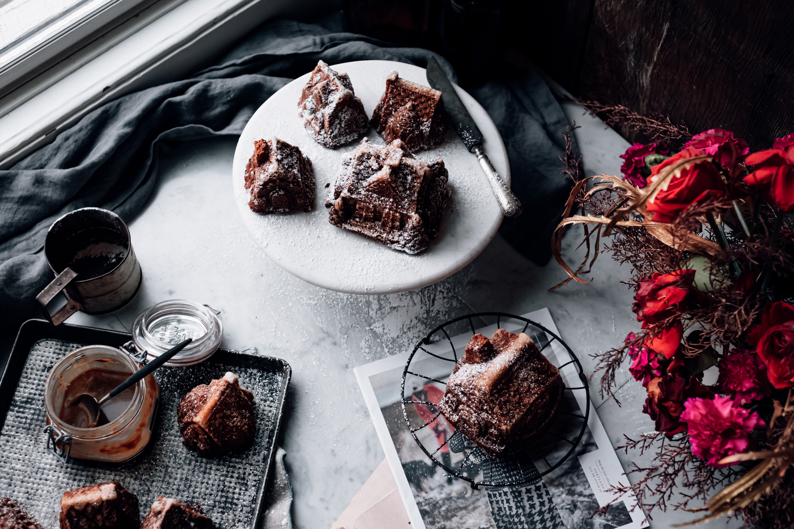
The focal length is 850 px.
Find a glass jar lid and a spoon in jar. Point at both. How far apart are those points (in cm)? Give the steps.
Glass jar lid: pixel (178, 330), depth ≈ 95.9 cm
Spoon in jar: pixel (133, 379), depth ≈ 86.2 cm
Difference across the image ≈ 4.7 cm
Depth difference = 95.9 − 86.2 = 9.7 cm
Straight-line distance = √(difference across the image² + depth difference²) = √(4.7² + 9.7²) = 10.8 cm
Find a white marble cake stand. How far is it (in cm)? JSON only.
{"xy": [344, 246], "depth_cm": 92.7}
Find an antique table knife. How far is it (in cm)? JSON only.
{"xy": [472, 136], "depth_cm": 98.1}
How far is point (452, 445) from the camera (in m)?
0.932
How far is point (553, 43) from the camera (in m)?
1.155
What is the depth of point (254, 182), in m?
0.937
